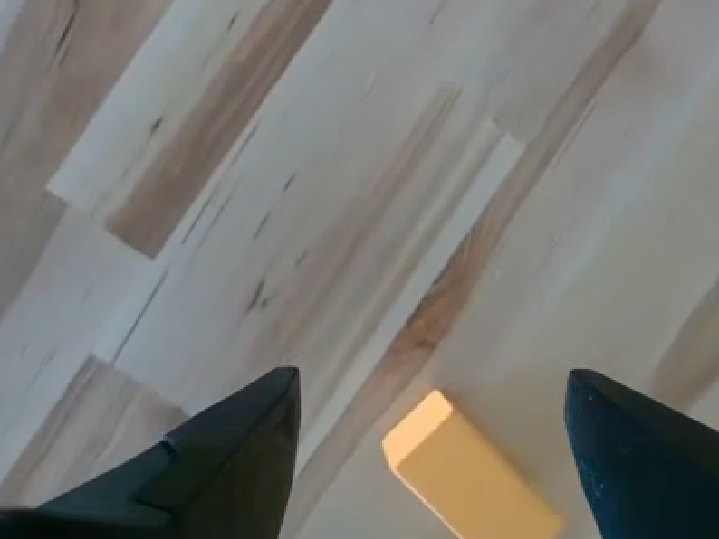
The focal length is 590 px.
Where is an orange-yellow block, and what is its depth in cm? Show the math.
Position in the image: (471, 483)
Endpoints: (440, 518), (502, 455)
Size in the image = sqrt((502 - 440)**2 + (518 - 455)**2) = 88 px
Physical size ~ 3.0 cm
Distance from the camera = focal length * physical size / size in the image = 590 * 3.0 / 88 = 20.1 cm
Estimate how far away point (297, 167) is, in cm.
20.9
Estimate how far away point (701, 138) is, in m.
0.224
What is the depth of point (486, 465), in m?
0.195
